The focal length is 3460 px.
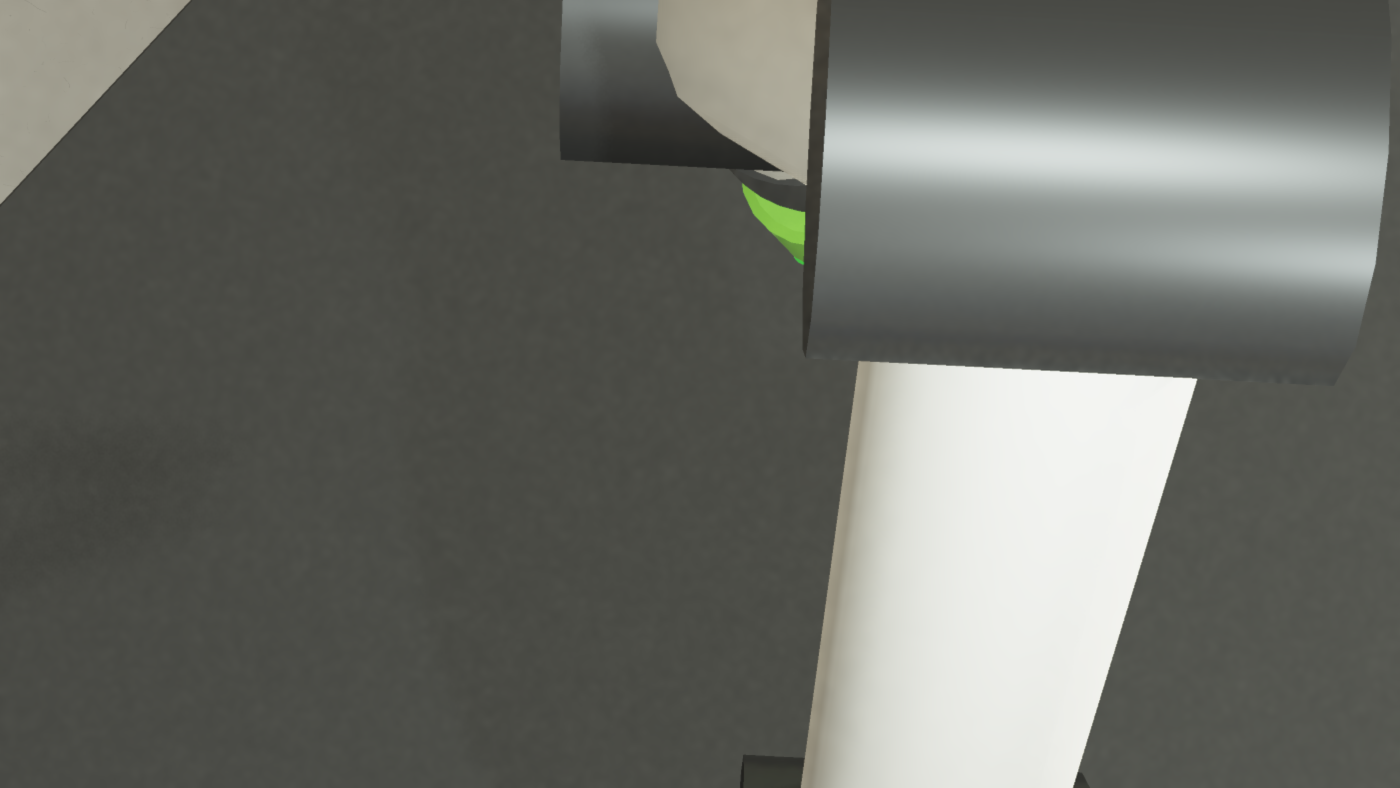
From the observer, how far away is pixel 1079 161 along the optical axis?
613mm

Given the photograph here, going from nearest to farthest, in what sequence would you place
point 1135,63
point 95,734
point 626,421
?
point 1135,63, point 95,734, point 626,421

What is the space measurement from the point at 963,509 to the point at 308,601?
59.2 centimetres

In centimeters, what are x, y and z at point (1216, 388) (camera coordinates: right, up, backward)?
(20.1, 0.2, -134.2)

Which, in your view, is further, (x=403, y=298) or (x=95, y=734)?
(x=403, y=298)

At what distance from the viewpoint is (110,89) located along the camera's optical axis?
55.34 inches

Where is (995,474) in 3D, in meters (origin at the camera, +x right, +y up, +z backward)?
(0.060, -0.016, -0.705)

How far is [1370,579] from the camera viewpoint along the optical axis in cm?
129.6

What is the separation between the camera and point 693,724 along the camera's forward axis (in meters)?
1.253

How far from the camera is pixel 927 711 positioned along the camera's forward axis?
2.648ft

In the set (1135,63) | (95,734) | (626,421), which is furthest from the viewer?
(626,421)

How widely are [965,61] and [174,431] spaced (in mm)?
748

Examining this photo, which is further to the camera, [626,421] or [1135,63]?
[626,421]

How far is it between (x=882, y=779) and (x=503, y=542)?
459 millimetres

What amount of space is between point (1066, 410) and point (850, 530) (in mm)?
110

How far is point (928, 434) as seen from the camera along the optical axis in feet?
2.316

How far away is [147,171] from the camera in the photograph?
1383mm

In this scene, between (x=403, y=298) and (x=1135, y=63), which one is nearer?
(x=1135, y=63)

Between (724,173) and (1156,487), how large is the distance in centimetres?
67.0

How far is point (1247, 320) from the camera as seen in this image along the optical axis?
2.064 ft

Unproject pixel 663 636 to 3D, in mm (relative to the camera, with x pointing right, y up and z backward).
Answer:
(-13, -89, -1273)

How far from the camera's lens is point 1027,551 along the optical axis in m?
0.732

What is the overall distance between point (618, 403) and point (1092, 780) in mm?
235
